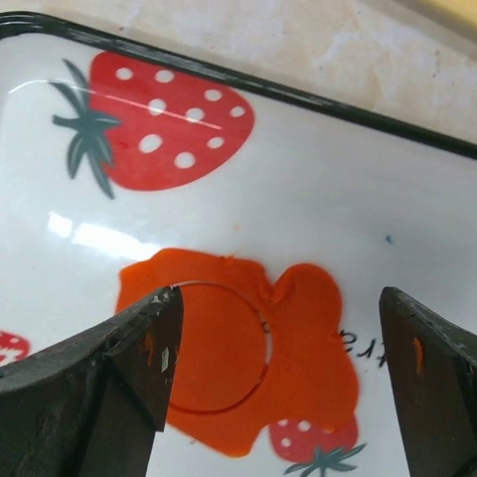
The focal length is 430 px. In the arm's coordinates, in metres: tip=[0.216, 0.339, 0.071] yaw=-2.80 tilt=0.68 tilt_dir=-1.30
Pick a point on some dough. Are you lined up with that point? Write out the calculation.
Dough: at (275, 298)
Going straight down, the gripper lands at: (273, 263)
Offset right in the image ~ 0.002 m
Offset up in the image ~ -0.016 m
Image right, in the arm's axes = (cos(yaw), sin(yaw)) = (cos(-2.80), sin(-2.80)) = (-0.942, -0.335)
Image up, in the arm's axes = (-sin(yaw), cos(yaw)) = (0.335, -0.942)
Move = offset right * image right + offset up * image up = 0.002 * (-0.942, -0.335) + (-0.016) * (0.335, -0.942) = (-0.007, 0.014) m
Goal = tip + move = (0.216, 0.339) + (-0.007, 0.014) = (0.209, 0.353) m
Distance to move = sqrt((-0.007)**2 + 0.014**2) = 0.016 m
Lined up (within 0.02 m)? 0.016 < 0.02, so yes
